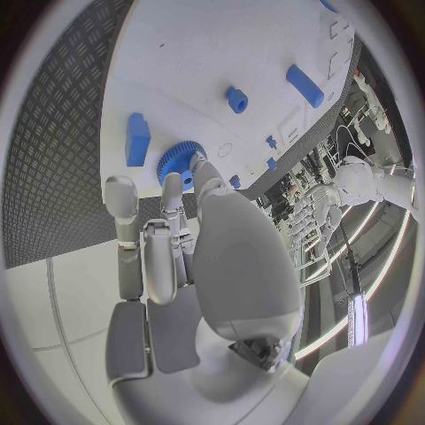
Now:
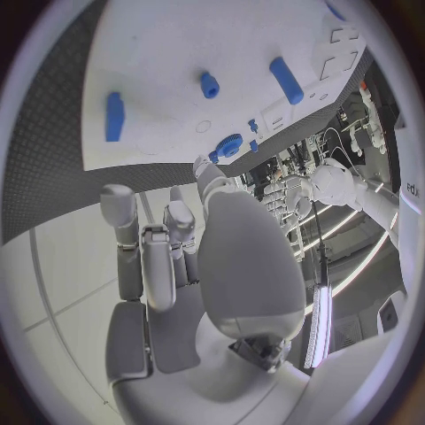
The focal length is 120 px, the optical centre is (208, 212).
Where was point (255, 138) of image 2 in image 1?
[273, 155]
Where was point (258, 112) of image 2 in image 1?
[275, 126]
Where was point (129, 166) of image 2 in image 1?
[151, 198]
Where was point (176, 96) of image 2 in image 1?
[199, 117]
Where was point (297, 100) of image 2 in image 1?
[318, 102]
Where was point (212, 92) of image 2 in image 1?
[242, 105]
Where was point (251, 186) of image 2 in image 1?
[268, 207]
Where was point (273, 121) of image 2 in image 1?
[288, 134]
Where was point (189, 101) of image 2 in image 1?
[212, 122]
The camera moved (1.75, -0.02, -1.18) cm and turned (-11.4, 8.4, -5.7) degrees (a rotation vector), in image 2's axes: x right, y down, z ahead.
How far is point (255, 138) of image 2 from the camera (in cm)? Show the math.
Match in image 1: (273, 155)
Lens distortion: too large to triangulate
Depth by eye ~ 28.3 cm
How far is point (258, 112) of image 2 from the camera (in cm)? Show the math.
Match in image 1: (275, 126)
Lens distortion: too large to triangulate
Depth by eye ~ 16.9 cm
